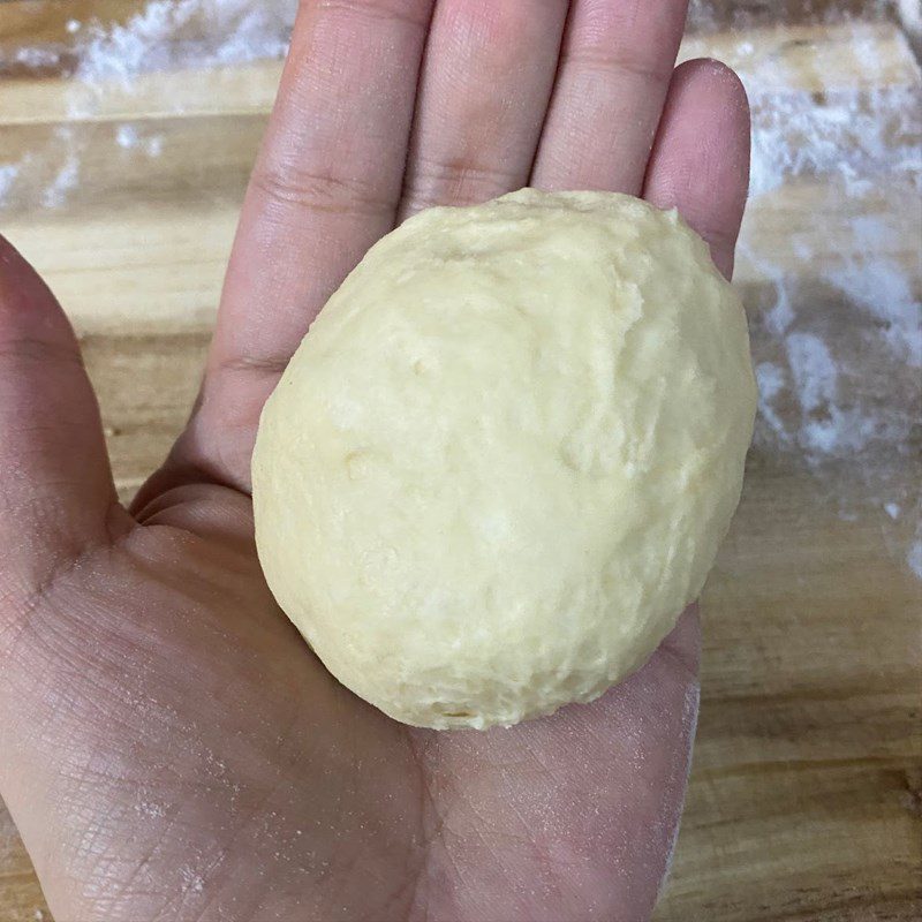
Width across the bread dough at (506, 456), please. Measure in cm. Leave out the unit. 7.1
